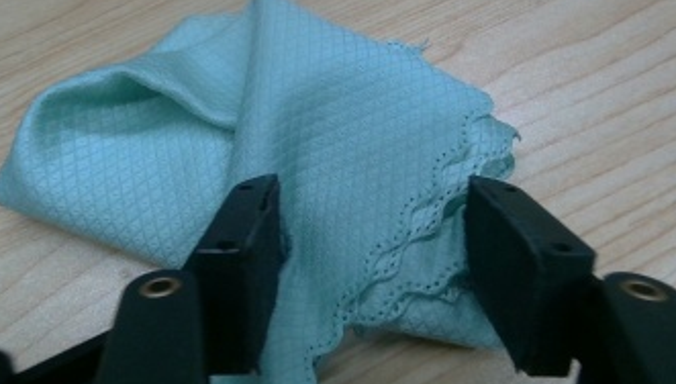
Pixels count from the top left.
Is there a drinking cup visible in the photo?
No, there is no drinking cup visible in the photo.
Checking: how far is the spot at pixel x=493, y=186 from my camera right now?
9.0 cm
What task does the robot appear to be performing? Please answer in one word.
Grasping
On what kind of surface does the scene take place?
The scene takes place on a light surface with a wood-grain pattern.
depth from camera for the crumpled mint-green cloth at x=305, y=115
10.0 cm
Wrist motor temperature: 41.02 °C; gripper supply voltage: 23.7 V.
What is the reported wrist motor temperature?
41.02 °C
